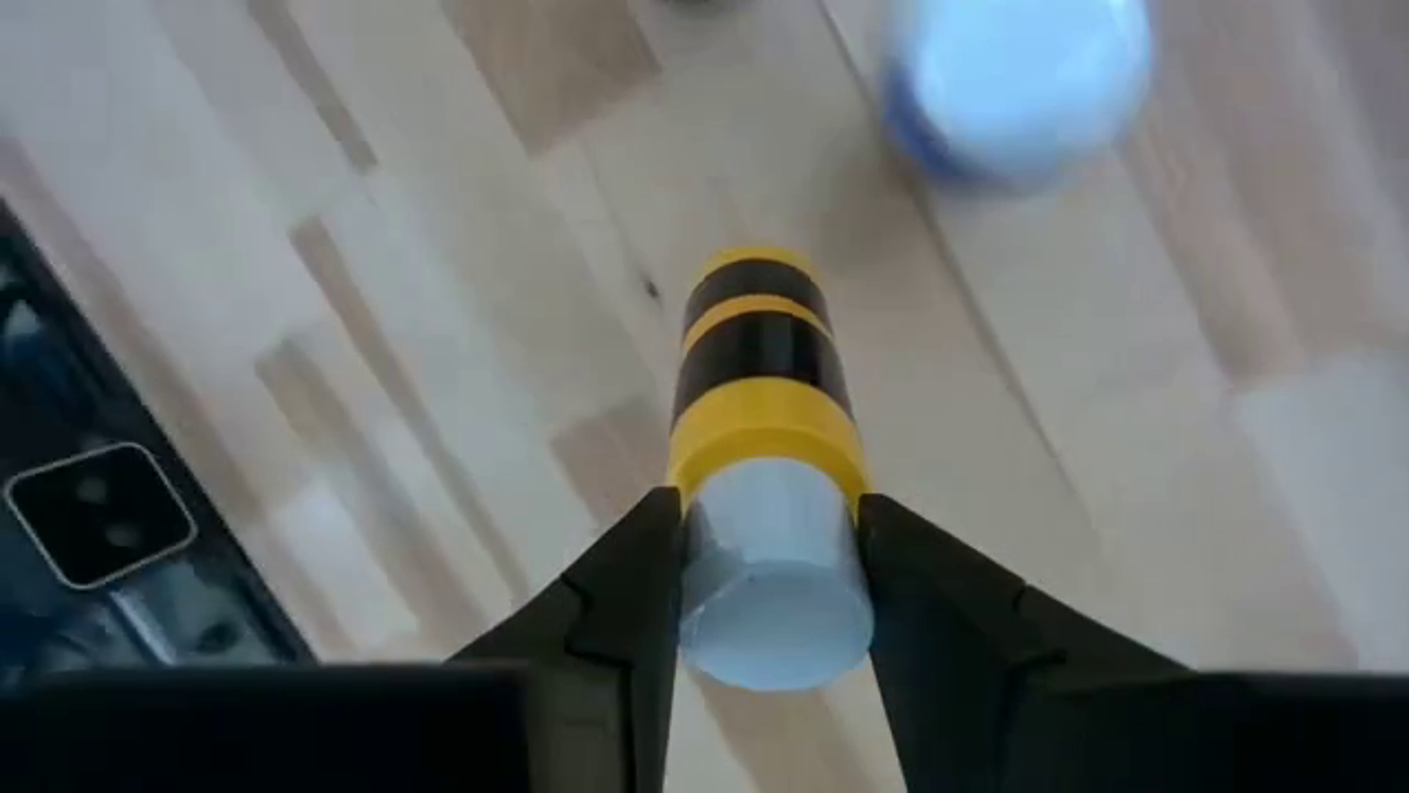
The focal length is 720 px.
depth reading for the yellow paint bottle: 10.1 centimetres
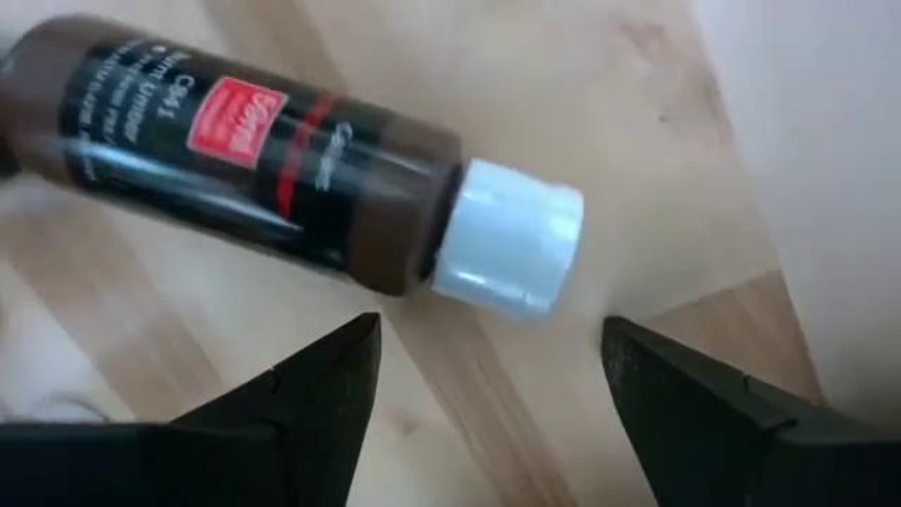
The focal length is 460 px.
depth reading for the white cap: 8.3 centimetres
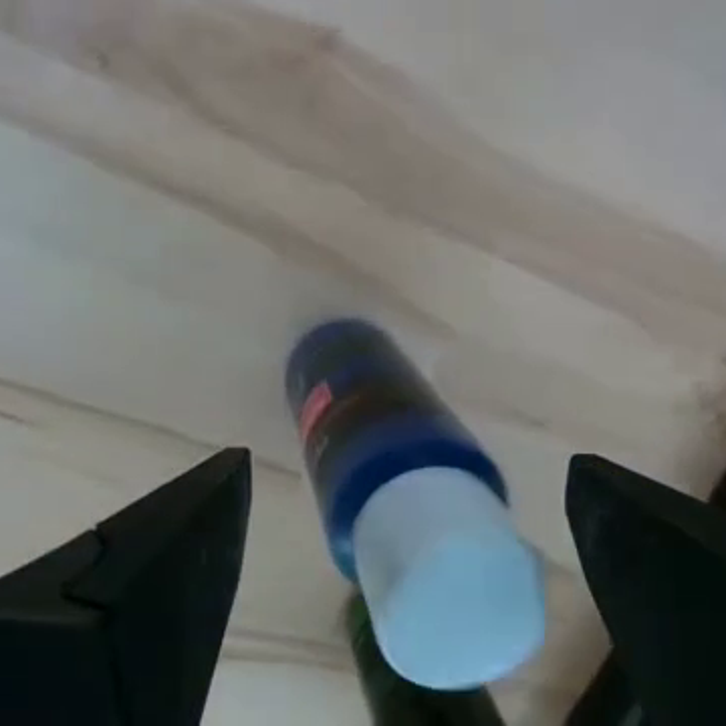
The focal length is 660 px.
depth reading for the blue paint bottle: 10.4 centimetres
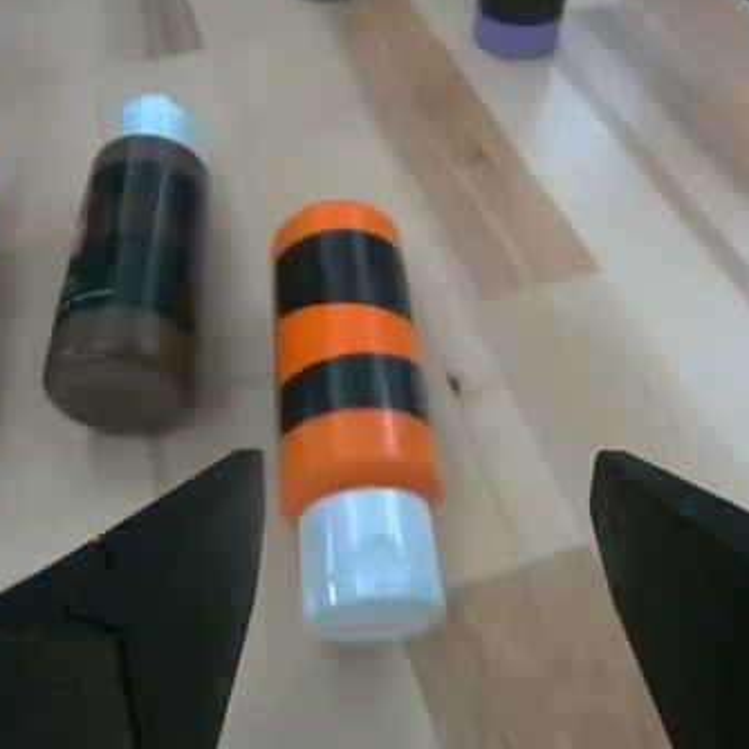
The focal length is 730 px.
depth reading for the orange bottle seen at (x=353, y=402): 14.6 centimetres
